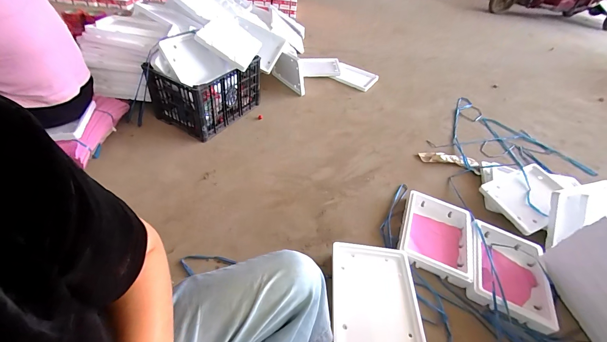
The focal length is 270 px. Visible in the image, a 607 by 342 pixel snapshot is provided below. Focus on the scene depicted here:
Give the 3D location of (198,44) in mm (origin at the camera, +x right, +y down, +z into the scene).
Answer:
(-473, -569, 1213)

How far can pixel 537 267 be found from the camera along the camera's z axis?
1.012 m

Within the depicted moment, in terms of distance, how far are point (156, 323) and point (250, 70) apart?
4.460ft

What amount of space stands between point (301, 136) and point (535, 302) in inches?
46.68

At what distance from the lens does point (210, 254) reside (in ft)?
3.082

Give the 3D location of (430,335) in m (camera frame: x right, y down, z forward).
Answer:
(0.392, 0.506, 0.828)

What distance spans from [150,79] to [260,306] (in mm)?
1226

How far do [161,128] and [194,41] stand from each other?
46.0 centimetres

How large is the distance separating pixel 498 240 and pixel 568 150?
3.516ft

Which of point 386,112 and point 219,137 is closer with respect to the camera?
point 219,137

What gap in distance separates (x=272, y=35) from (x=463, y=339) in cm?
166.4

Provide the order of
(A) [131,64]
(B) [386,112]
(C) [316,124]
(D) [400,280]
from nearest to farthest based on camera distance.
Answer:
(D) [400,280]
(A) [131,64]
(C) [316,124]
(B) [386,112]

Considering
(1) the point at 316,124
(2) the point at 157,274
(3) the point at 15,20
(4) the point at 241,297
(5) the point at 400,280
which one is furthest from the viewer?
(1) the point at 316,124

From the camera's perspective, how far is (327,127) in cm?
157.3

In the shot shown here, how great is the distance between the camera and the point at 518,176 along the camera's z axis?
1.249 m

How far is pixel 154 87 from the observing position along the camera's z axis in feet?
4.212

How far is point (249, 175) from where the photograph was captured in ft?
4.038

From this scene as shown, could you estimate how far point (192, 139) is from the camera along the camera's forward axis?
4.433 feet

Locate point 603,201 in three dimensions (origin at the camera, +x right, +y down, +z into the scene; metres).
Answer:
(1.177, 0.118, 1.054)

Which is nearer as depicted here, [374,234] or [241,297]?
[241,297]

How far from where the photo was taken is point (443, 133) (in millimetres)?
1634

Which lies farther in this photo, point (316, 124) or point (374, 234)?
point (316, 124)

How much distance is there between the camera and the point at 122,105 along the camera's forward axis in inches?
50.74
